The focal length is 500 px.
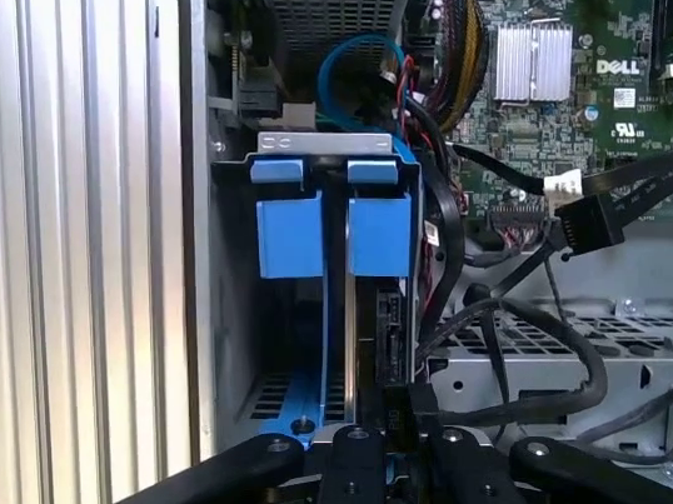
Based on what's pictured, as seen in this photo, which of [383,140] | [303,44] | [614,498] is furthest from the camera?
[303,44]

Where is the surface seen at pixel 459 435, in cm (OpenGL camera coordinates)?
(2.9, -4.3, -11.4)

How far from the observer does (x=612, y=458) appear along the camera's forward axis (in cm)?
20.2

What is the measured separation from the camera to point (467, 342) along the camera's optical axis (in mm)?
245

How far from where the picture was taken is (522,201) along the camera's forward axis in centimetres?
29.5

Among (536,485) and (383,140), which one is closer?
(536,485)

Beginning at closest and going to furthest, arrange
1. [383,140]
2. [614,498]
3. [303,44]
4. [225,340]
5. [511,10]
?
[614,498]
[383,140]
[225,340]
[303,44]
[511,10]

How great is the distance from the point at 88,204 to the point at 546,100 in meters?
0.291

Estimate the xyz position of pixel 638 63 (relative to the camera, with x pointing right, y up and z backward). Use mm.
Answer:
(180, 113, -286)

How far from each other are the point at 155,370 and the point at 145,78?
0.622 ft

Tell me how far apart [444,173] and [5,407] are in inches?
12.75

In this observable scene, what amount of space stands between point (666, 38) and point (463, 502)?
301mm

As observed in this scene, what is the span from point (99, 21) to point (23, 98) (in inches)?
2.69

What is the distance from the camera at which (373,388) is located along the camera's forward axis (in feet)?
0.550

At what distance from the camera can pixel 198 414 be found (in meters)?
0.160

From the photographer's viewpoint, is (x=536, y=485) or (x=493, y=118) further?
(x=493, y=118)

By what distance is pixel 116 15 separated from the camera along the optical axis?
0.312 meters

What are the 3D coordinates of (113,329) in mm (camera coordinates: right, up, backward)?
(-147, -51, -329)

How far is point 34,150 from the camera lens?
31.9cm

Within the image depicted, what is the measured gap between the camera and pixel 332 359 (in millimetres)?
211

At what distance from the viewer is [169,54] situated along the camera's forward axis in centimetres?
31.4

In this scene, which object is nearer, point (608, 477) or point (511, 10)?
point (608, 477)

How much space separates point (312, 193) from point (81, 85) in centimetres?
22.8
